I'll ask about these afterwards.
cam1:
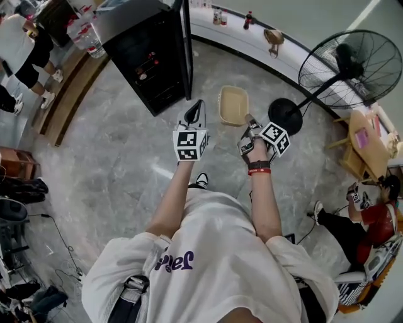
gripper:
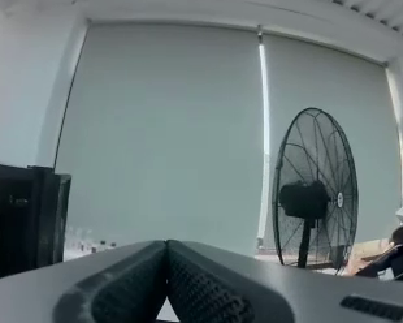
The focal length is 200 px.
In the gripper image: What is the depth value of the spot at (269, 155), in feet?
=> 5.8 ft
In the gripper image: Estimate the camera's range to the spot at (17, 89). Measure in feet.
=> 4.3 ft
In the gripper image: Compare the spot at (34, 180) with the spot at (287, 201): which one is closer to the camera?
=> The spot at (34, 180)
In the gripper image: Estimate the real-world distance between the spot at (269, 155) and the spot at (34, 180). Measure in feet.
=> 5.6 ft
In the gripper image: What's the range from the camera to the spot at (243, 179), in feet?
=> 5.7 ft
